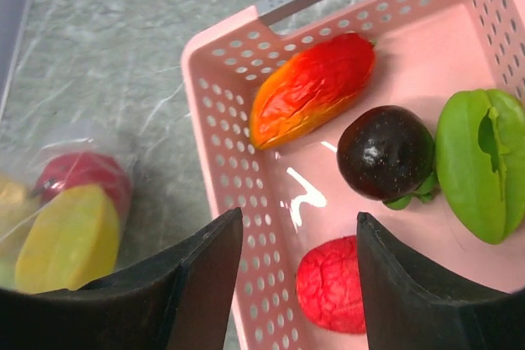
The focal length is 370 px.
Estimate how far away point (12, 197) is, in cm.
26.8
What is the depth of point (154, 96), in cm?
37.2
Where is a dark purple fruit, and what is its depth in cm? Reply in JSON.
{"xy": [385, 146], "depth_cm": 22.6}
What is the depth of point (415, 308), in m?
0.062
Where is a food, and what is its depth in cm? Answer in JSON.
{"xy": [311, 90], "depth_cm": 25.7}
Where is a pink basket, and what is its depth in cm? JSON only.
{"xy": [449, 22], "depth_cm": 27.8}
